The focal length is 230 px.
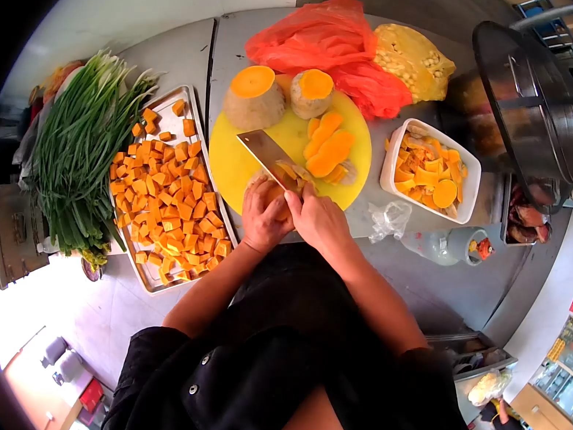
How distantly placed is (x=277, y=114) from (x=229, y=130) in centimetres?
12.7

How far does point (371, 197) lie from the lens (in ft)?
2.01

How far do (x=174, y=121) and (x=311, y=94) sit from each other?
42.5cm

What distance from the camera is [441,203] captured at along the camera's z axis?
52.8 cm

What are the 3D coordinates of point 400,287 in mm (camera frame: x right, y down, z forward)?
(919, 590, 1606)

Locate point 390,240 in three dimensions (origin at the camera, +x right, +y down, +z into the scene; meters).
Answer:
(0.726, 0.177, 1.456)

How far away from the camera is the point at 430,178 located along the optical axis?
50.2 cm

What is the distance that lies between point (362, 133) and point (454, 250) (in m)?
0.82

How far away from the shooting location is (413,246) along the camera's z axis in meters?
1.15

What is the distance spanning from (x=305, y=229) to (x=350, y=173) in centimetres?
26.2

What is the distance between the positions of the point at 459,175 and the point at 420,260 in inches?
45.31

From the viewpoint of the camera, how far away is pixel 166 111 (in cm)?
59.4

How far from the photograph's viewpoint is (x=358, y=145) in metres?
0.55

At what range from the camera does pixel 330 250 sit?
34.7cm

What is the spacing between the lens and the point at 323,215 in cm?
36.3

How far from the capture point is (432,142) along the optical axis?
0.52 metres

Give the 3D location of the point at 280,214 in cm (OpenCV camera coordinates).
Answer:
(-1.1, -0.1, 42.6)

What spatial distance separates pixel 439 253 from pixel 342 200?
2.619ft
